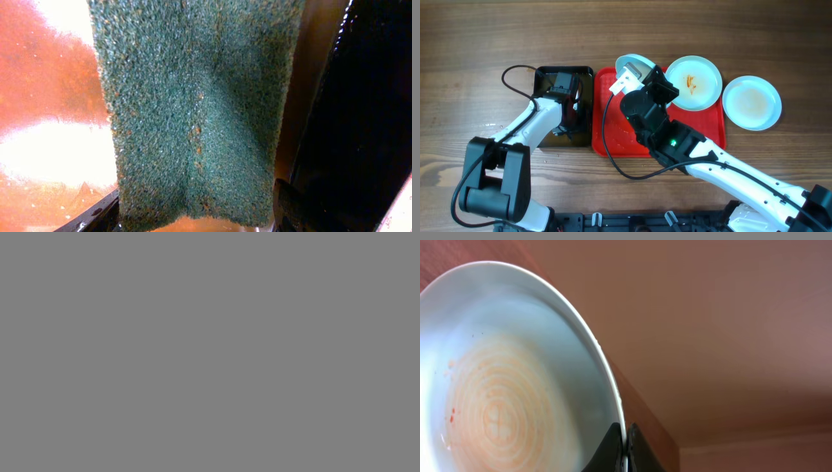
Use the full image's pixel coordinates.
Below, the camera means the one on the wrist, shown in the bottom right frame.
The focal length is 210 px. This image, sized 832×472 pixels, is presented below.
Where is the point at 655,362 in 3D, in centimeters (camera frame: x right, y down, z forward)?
(9.2, 2.2, 60.5)

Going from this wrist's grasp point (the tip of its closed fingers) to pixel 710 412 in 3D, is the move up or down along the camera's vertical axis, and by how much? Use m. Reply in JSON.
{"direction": "down", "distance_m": 0.157}

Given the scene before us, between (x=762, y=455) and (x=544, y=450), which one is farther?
(x=762, y=455)

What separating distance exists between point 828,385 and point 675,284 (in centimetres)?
49.2

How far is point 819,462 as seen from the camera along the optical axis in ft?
2.027

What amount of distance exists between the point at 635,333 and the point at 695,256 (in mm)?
227

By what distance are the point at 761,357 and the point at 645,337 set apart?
0.299 metres

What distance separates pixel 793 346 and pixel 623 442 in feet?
1.880

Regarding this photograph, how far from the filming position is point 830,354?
1.578 feet

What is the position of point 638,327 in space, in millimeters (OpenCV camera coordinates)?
(35, -72, 538)

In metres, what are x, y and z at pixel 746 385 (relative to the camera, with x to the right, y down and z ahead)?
(0.352, 0.086, 0.596)

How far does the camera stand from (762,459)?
0.694 metres

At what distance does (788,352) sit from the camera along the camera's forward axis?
50.3 cm

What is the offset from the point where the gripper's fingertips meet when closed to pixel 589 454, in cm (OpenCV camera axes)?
(-1.8, 1.8, 1.5)

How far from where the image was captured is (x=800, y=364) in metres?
0.516

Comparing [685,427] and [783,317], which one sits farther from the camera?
[685,427]

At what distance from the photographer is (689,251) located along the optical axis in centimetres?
40.5

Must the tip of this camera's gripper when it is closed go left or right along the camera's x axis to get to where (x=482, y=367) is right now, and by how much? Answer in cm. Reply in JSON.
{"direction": "left", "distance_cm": 8.2}

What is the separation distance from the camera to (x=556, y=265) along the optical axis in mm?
471

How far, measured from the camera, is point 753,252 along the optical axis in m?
0.384

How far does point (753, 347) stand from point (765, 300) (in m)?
0.128

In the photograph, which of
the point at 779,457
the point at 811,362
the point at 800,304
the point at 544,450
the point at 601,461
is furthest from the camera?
the point at 779,457

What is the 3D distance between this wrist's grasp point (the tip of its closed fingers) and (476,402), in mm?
91

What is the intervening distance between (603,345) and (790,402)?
573 mm

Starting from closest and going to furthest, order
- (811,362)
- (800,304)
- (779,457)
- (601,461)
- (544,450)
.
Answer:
(601,461), (544,450), (800,304), (811,362), (779,457)

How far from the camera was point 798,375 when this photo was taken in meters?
0.540

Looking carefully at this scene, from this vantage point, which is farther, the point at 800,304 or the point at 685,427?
the point at 685,427
